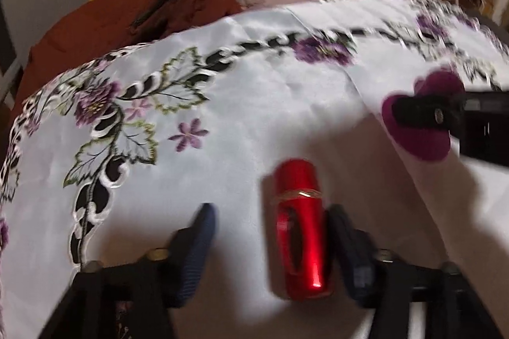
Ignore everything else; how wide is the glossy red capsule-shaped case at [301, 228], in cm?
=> I'd put it at 2.3 centimeters.
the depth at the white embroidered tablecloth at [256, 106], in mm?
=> Somewhere near 176 millimeters.
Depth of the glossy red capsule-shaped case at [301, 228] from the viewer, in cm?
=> Depth: 9.9 centimeters.
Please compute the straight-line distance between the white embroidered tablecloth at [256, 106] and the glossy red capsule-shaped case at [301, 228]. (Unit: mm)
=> approx 103 millimeters
